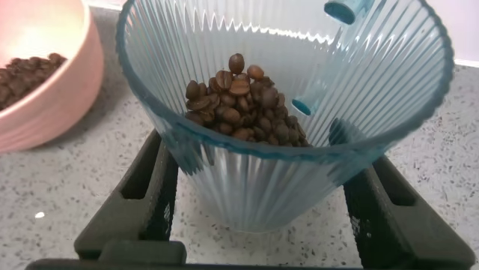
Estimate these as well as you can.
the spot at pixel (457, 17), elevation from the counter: 4.5 cm
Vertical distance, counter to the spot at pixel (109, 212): 10.6 cm
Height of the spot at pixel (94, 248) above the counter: 11.1 cm
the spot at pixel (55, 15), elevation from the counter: 4.8 cm
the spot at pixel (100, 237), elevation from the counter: 11.0 cm
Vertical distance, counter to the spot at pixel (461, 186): 0.0 cm
